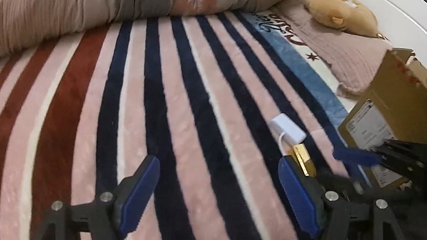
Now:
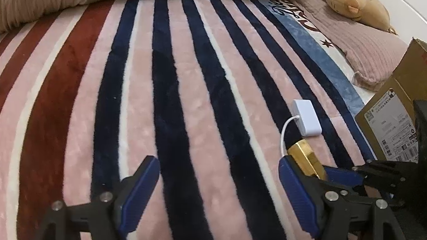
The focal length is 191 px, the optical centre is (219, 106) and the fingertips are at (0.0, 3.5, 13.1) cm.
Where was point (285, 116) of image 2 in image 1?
[263, 133]
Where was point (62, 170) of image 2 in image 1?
[70, 186]
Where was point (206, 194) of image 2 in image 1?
[190, 204]
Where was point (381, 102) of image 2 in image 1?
[361, 113]
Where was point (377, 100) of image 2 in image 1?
[357, 111]
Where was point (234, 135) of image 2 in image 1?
[215, 152]
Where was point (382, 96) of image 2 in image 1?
[361, 107]
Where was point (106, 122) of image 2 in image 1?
[106, 144]
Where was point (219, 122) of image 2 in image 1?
[202, 141]
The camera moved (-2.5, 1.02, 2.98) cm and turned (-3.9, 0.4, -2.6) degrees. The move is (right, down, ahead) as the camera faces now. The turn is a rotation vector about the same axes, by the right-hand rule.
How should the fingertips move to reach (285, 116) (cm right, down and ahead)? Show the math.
Same point in image 1: (263, 133)
Lens distortion: small
Without the rotation = (263, 133) rotated by (3.9, -0.4, 2.6) degrees = (260, 122)
Parallax in x = 260 − 285 = -25 px
Pixels from centre = 260 − 219 = 41 px
Depth = (focal length × move right − pixels from centre × move ahead) ÷ parallax = (191 × (-2.5) − 41 × 2.98) ÷ (-25) = (-477.5 − 122.18) ÷ (-25) = -599.68 ÷ (-25) = 24.0 cm
Right of the camera ≈ 8.7 cm
Down from the camera ≈ 1.3 cm
Offset = (right, down, depth) − fingertips = (8.7, 1.3, 24.0) − (0.0, 3.5, 13.1) = (8.7, -2.2, 10.9) cm
Between the fingers? no
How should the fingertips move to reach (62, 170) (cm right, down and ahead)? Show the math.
Same point in image 1: (70, 186)
Lens distortion: too large to triangulate
Estimated depth ≈ 13.4 cm
Right of the camera ≈ -15.7 cm
Down from the camera ≈ 6.4 cm
Offset = (right, down, depth) − fingertips = (-15.7, 6.4, 13.4) − (0.0, 3.5, 13.1) = (-15.7, 2.9, 0.3) cm
Between the fingers? no
